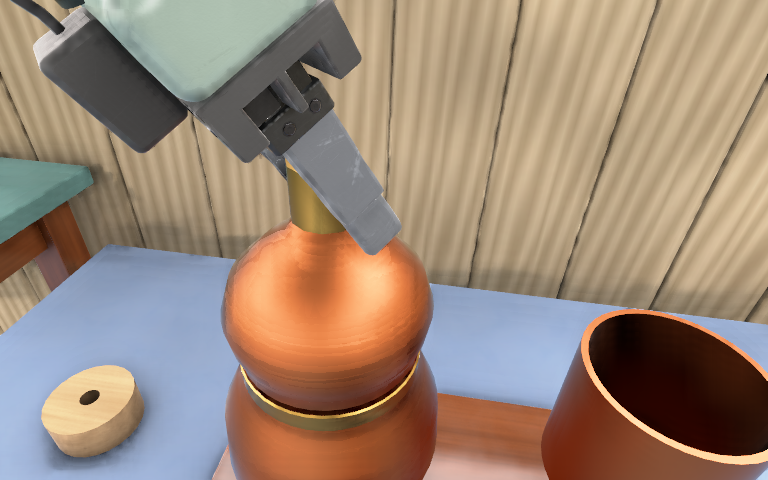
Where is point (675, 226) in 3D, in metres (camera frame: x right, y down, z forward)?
(0.400, -0.019, 0.606)

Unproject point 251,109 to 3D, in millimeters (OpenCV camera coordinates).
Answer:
(-38, -38, 128)

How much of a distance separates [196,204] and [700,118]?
706 millimetres

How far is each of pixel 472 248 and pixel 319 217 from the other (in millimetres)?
500

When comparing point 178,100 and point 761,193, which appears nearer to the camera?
point 178,100

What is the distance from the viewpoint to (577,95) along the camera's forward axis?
0.531m

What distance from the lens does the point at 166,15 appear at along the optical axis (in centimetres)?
9.5

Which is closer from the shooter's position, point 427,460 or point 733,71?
point 427,460

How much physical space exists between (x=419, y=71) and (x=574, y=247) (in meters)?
0.340

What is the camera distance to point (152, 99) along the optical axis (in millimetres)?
137

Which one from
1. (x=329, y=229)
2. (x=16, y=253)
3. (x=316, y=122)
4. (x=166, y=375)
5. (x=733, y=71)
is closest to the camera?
(x=316, y=122)

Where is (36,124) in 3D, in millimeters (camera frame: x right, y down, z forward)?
(-525, -174, 667)

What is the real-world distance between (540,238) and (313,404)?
0.507m

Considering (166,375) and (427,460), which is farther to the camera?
(166,375)

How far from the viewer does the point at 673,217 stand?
1.966 ft

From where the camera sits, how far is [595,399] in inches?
9.46

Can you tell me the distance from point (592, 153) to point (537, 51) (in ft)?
0.495

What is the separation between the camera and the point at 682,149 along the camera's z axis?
54.8 centimetres

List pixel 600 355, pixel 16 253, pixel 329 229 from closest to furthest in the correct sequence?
pixel 329 229, pixel 600 355, pixel 16 253

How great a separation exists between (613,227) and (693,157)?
0.127m

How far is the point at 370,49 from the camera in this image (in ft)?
1.761

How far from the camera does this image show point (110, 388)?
40.1cm

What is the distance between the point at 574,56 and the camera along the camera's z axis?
1.668ft
